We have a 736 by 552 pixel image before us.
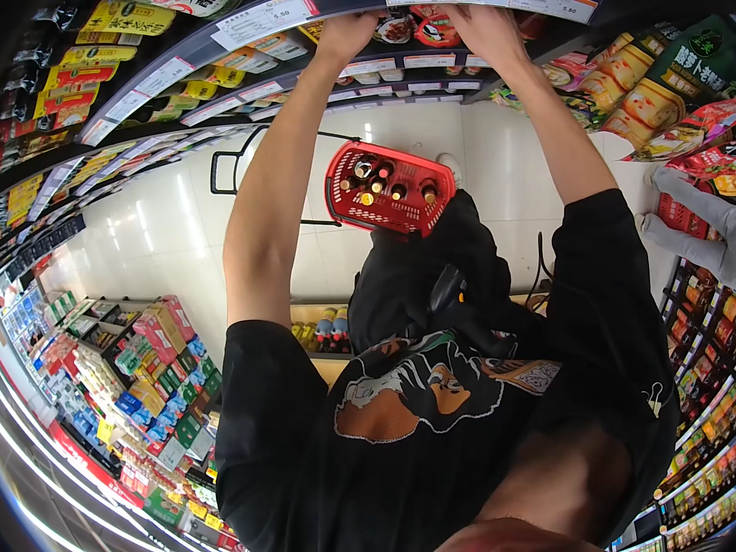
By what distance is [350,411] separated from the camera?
25.0 centimetres

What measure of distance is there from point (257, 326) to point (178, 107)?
0.54m

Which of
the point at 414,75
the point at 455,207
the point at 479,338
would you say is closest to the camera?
the point at 479,338

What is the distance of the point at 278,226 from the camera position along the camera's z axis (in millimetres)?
265

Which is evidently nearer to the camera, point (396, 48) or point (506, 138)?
point (396, 48)

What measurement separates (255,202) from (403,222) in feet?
3.07

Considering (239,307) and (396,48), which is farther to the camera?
(396,48)

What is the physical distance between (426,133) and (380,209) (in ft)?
1.34

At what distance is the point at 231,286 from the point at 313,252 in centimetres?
127.0

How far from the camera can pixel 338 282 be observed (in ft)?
5.23

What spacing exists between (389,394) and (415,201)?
107.7cm

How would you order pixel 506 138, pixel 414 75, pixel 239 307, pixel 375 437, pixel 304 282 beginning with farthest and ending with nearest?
pixel 304 282
pixel 506 138
pixel 414 75
pixel 239 307
pixel 375 437

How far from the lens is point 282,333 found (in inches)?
9.51

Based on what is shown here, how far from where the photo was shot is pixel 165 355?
5.270 feet

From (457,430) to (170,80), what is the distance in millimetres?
496

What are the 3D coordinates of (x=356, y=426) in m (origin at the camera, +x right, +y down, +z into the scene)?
(-0.011, 0.131, 0.220)

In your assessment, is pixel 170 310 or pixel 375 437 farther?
pixel 170 310

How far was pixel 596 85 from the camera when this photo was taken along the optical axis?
194 millimetres

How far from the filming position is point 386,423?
0.745 ft

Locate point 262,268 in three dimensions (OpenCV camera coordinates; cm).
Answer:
(-10.1, -0.7, 25.6)

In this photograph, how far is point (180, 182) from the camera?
3.30m

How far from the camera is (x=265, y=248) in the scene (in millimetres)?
260

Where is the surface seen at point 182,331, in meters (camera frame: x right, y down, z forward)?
(-1.370, 0.411, 1.725)
